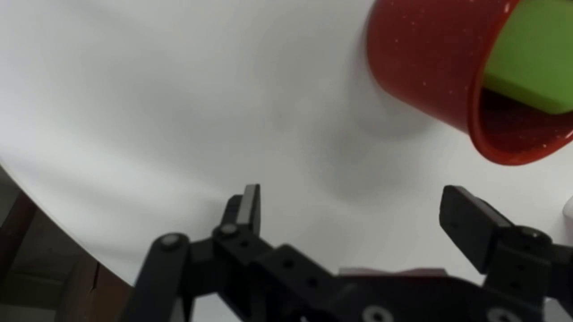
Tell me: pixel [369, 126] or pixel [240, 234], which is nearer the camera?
Pixel [240, 234].
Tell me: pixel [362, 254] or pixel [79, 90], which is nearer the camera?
Pixel [79, 90].
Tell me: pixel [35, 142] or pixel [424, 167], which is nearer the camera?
Pixel [35, 142].
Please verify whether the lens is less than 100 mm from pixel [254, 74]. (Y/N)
N.
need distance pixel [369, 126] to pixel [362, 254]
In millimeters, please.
117 mm.
